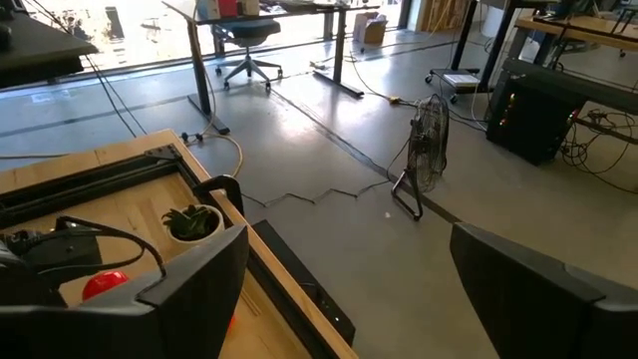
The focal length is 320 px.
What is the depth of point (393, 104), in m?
3.073
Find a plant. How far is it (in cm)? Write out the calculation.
Location: (189, 223)
Edge pixels: (186, 208), (193, 240)
Size in pixels = √((193 - 186)² + (240 - 208)²) = 33 px
True size ≈ 4.7 cm
Distance from the camera = focal length × true size / size in pixels = 320 × 4.7 / 33 = 45.6 cm
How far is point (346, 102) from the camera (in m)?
3.053
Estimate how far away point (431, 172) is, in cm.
193.4
